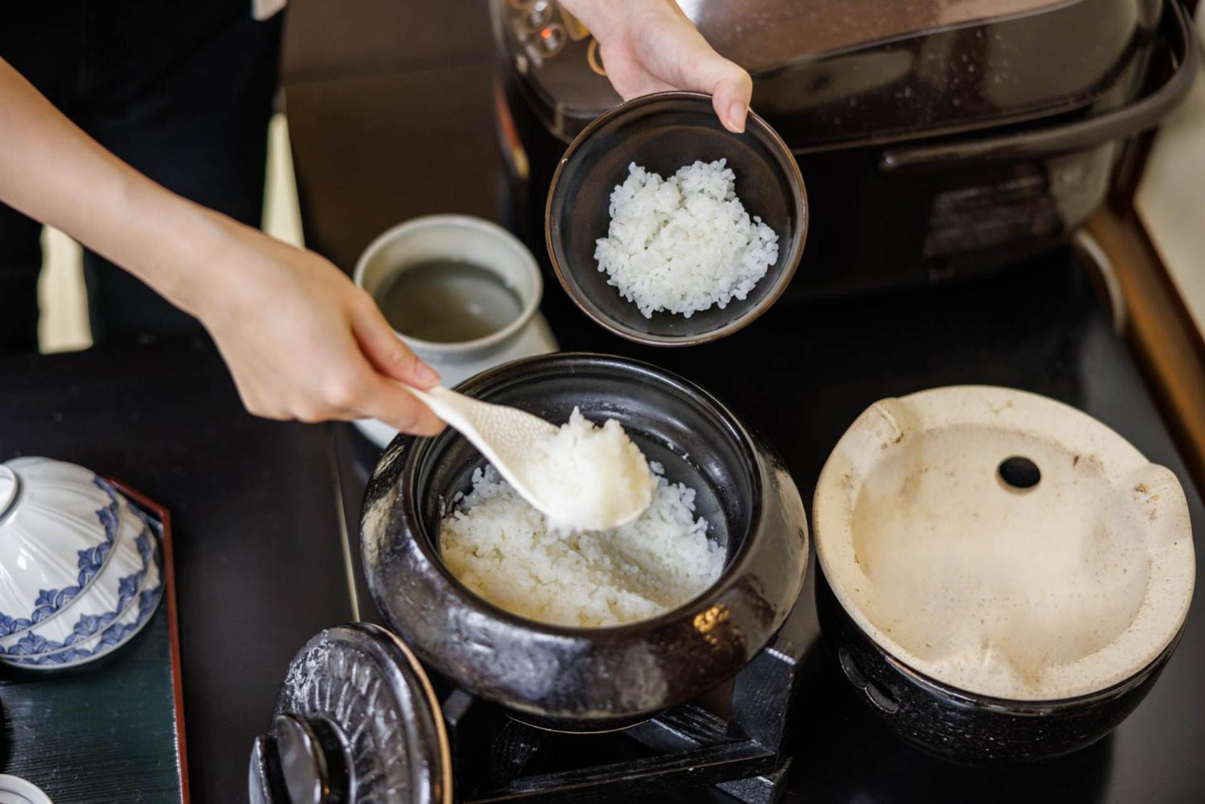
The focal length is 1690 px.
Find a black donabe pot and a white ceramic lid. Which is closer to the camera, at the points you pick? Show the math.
Black donabe pot: pixel (592, 653), depth ≈ 82.0 cm
White ceramic lid: pixel (1004, 541), depth ≈ 102.8 cm
Depths: 82.0 < 102.8
Closer: black donabe pot
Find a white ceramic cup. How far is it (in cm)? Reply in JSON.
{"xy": [469, 251], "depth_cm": 115.2}
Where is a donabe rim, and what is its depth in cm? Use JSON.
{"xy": [588, 631], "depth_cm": 82.4}
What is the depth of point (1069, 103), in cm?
107.3
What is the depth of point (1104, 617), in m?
0.965
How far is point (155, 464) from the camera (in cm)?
112.0
